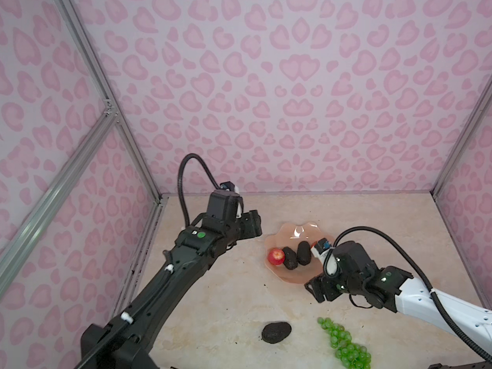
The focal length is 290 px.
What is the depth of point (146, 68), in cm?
88.7
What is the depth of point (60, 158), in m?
0.753
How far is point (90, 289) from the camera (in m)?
0.874
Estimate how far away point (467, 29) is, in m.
0.805
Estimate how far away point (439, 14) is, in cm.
78.4
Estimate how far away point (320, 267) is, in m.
0.993
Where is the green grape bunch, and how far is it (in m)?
(356, 357), 0.786 m
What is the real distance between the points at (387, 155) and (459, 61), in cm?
36.3
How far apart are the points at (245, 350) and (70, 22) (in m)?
0.988
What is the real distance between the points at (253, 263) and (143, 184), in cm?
56.6
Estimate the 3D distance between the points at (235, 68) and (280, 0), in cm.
21.6
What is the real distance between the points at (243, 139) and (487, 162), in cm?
83.7
